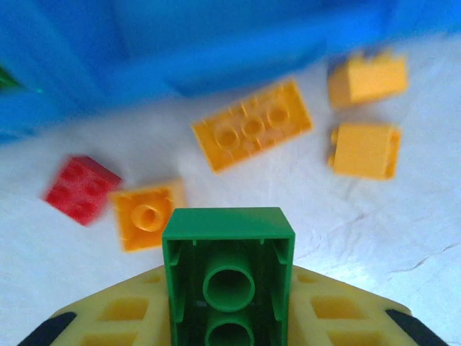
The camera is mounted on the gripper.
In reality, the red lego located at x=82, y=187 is 3.1 centimetres wide.
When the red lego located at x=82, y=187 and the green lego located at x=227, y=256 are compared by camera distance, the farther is the red lego.
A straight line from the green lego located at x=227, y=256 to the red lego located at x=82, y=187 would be 12.5 centimetres long.
